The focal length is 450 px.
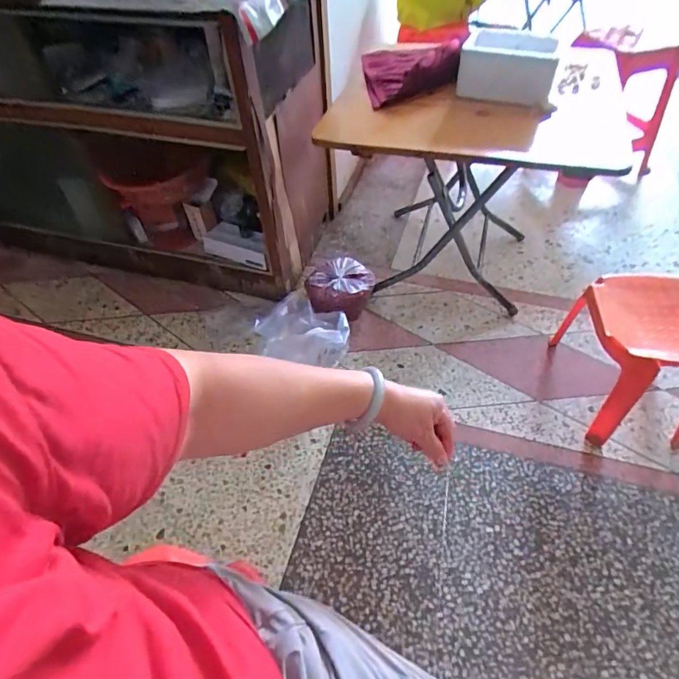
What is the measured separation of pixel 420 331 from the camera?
1367mm

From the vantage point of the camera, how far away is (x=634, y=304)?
1.02 meters

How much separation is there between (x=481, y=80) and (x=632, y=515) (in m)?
1.04

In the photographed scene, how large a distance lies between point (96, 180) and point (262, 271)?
590 mm

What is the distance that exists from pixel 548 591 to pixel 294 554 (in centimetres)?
53.3

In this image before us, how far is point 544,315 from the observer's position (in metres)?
1.36

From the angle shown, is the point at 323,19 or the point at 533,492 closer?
the point at 533,492

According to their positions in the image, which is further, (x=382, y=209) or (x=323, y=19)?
(x=382, y=209)

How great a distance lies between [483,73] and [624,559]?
1.11 meters

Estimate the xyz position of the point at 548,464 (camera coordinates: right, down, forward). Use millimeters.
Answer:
(497, 297, 1075)

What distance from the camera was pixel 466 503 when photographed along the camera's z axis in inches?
40.69

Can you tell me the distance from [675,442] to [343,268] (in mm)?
966

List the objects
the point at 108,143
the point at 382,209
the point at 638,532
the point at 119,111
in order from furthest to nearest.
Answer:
the point at 382,209, the point at 108,143, the point at 119,111, the point at 638,532

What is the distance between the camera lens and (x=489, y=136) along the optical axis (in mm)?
1038

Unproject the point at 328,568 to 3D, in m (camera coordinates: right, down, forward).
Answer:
(-0.025, 0.497, 0.977)

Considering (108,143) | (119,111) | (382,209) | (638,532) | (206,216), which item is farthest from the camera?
(382,209)

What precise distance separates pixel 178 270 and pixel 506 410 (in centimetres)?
116.1

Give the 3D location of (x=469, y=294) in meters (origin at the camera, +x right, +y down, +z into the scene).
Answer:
(0.415, -0.144, 1.435)

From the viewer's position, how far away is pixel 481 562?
954 mm

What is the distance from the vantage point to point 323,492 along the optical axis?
3.579ft

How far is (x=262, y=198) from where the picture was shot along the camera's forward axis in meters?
1.36

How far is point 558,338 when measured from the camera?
1.28 m

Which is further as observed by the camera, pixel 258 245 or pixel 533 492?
pixel 258 245
